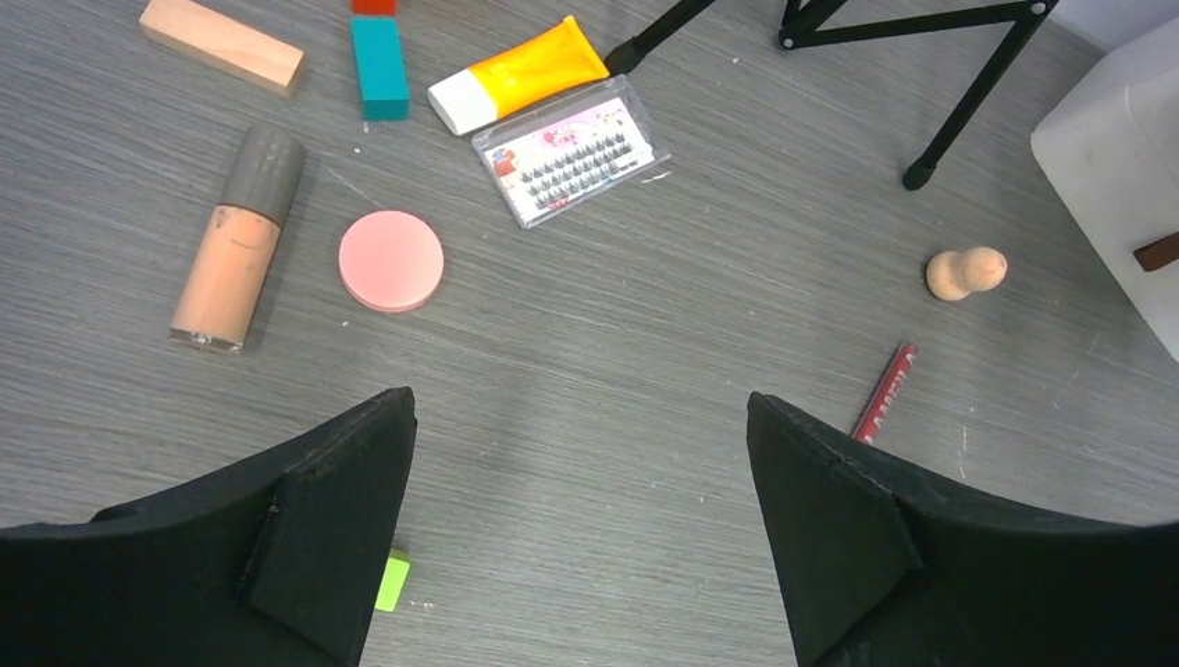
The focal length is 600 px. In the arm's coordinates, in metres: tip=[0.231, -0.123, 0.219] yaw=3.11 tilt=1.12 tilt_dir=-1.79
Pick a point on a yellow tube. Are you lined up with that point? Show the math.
Yellow tube: at (554, 63)
Spot straight below the gripper: (454, 442)
Offset right in the image ≈ 0.047 m
Offset up in the image ≈ 0.237 m
Image right, in the arm's axes = (cos(yaw), sin(yaw)) = (cos(3.11), sin(3.11)) = (-1.000, 0.032)
Image up, in the arm's axes = (-sin(yaw), cos(yaw)) = (-0.032, -1.000)
Move = offset right × image right + offset up × image up = 0.047 × (-1.000, 0.032) + 0.237 × (-0.032, -1.000) = (-0.055, -0.235) m
Target = tip + move = (0.231, -0.123) + (-0.055, -0.235) = (0.176, -0.358) m
Distance to move = √((-0.055)² + (-0.235)²) = 0.241 m
Lined up (within 0.02 m)? 0.241 ≥ 0.02, so no
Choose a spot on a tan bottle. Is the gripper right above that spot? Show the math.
Tan bottle: at (218, 299)
Spot straight below the gripper: (454, 442)
Offset right in the image ≈ -0.118 m
Offset up in the image ≈ 0.064 m
Image right, in the arm's axes = (cos(yaw), sin(yaw)) = (cos(3.11), sin(3.11)) = (-1.000, 0.032)
Image up, in the arm's axes = (-sin(yaw), cos(yaw)) = (-0.032, -1.000)
Move = offset right × image right + offset up × image up = -0.118 × (-1.000, 0.032) + 0.064 × (-0.032, -1.000) = (0.116, -0.068) m
Target = tip + move = (0.231, -0.123) + (0.116, -0.068) = (0.347, -0.191) m
Distance to move = √(0.116² + (-0.068)²) = 0.134 m
Lined up (within 0.02 m)? 0.134 ≥ 0.02, so no
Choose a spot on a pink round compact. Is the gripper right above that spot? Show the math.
Pink round compact: at (391, 249)
Spot straight below the gripper: (454, 442)
Offset right in the image ≈ -0.041 m
Offset up in the image ≈ 0.102 m
Image right, in the arm's axes = (cos(yaw), sin(yaw)) = (cos(3.11), sin(3.11)) = (-1.000, 0.032)
Image up, in the arm's axes = (-sin(yaw), cos(yaw)) = (-0.032, -1.000)
Move = offset right × image right + offset up × image up = -0.041 × (-1.000, 0.032) + 0.102 × (-0.032, -1.000) = (0.038, -0.103) m
Target = tip + move = (0.231, -0.123) + (0.038, -0.103) = (0.269, -0.226) m
Distance to move = √(0.038² + (-0.103)²) = 0.110 m
Lined up (within 0.02 m)? 0.110 ≥ 0.02, so no
